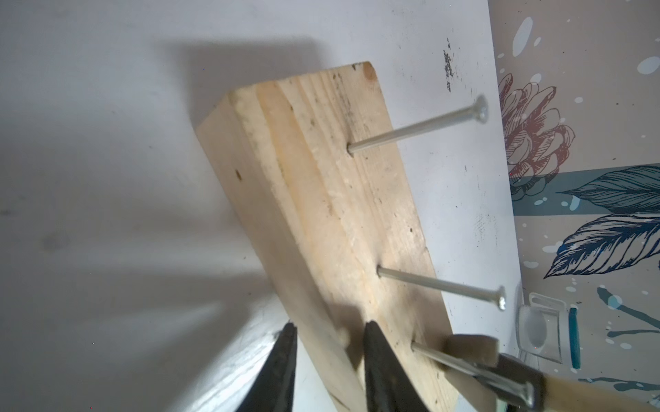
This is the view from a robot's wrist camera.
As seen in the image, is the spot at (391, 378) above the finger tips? No.
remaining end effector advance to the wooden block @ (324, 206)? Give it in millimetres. Looks like 15 millimetres.
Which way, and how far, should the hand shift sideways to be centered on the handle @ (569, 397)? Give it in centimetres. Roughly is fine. It's 11 centimetres to the right.
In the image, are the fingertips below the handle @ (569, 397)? No.
